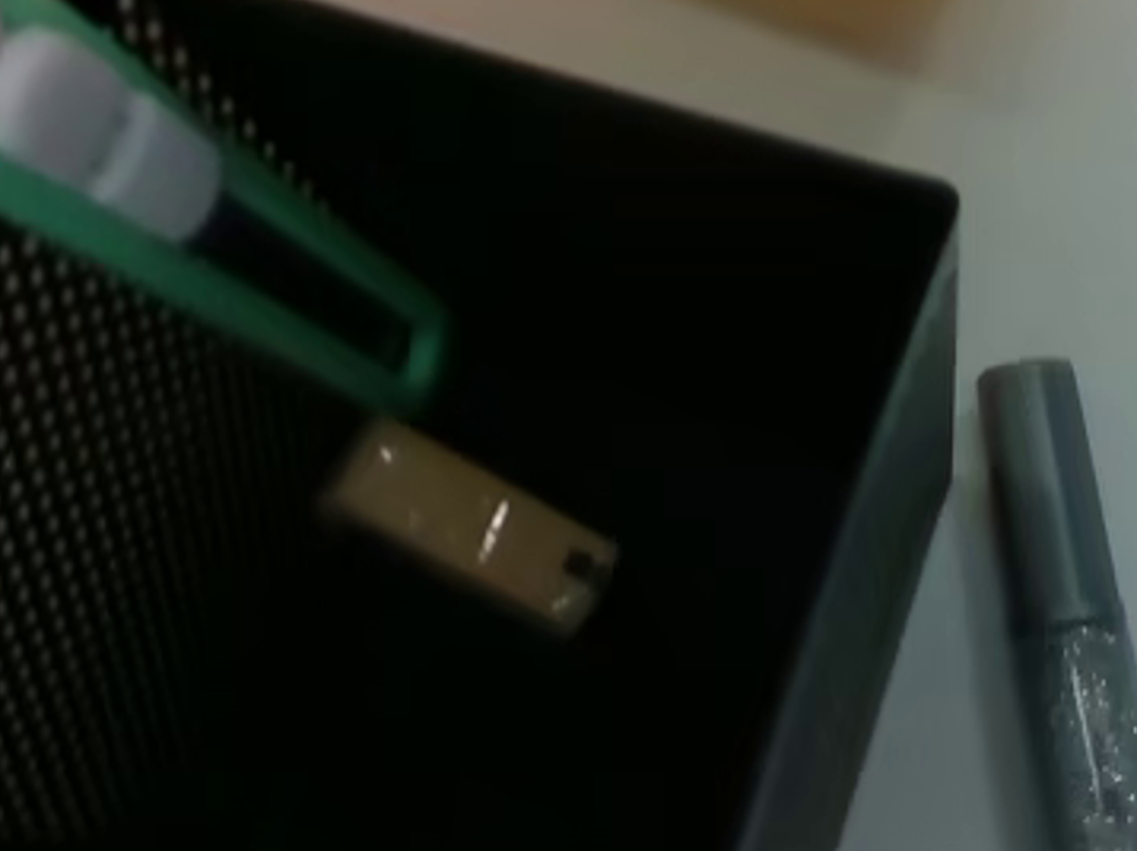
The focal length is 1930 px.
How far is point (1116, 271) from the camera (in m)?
0.25
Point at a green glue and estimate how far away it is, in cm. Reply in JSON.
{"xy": [147, 201], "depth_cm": 16.6}
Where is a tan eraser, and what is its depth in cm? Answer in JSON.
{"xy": [471, 522], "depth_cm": 21.7}
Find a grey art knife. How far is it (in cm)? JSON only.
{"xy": [1087, 696], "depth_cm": 22.4}
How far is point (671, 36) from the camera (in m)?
0.26
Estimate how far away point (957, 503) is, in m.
0.24
